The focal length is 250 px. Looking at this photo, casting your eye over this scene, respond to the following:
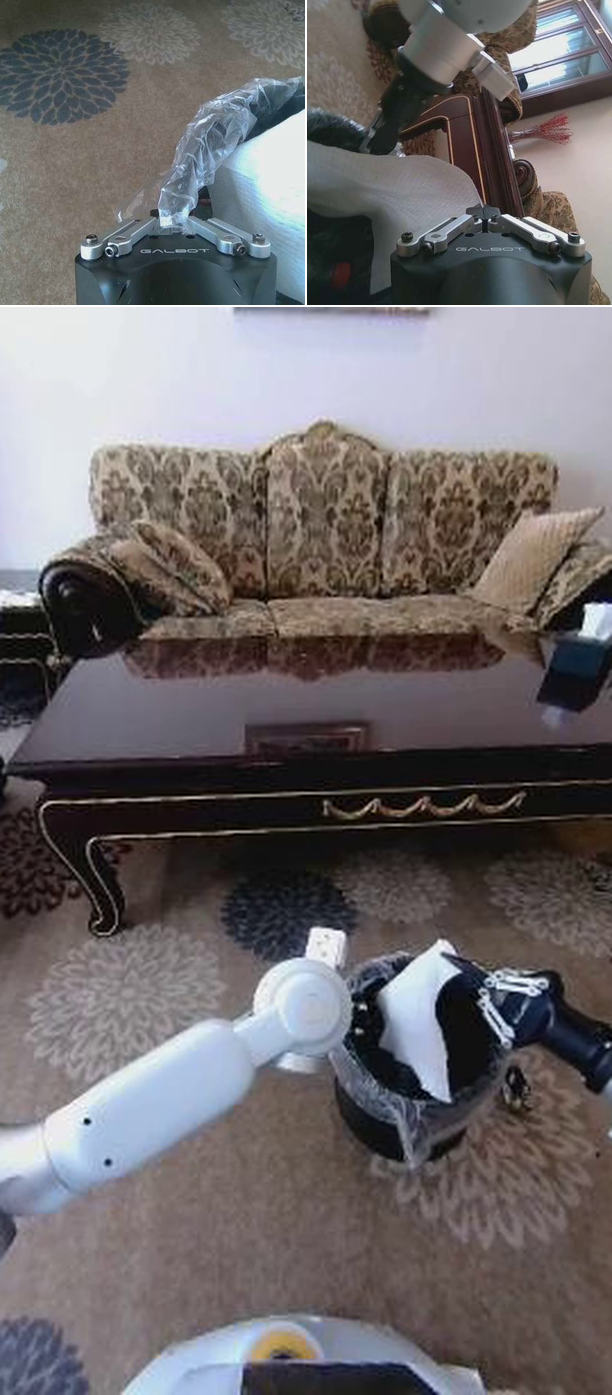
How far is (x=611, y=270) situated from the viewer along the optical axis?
227.0cm

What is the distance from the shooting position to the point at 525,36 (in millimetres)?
1955

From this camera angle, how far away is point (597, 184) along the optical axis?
265.2cm

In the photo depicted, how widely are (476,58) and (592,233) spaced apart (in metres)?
2.726

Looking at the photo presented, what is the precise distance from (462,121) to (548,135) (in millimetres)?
2284

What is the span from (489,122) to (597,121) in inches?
103.95

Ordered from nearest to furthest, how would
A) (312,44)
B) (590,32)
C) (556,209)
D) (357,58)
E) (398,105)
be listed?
1. (398,105)
2. (312,44)
3. (357,58)
4. (556,209)
5. (590,32)

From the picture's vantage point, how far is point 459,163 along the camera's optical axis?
0.862 metres

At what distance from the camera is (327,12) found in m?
0.914

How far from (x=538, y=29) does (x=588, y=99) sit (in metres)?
1.261

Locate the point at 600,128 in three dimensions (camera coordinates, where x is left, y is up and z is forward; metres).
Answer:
(-1.715, 0.297, 2.936)

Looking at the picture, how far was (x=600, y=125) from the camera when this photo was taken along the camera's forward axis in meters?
2.952

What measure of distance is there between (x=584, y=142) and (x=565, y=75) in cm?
86.6

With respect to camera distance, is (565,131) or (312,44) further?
(565,131)

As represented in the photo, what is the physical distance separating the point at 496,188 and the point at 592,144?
8.416ft

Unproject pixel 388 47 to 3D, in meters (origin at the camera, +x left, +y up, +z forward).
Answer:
(0.358, 0.528, 1.261)

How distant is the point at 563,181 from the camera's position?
2782mm

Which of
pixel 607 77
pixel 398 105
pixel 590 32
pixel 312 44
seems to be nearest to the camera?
pixel 398 105

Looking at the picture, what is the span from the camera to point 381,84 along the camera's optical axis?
1.200m

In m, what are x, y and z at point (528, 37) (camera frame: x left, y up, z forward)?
(-0.555, 0.924, 1.977)

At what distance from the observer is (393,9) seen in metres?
1.095

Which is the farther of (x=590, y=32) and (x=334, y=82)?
(x=590, y=32)

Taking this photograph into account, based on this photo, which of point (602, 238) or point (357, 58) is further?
point (602, 238)
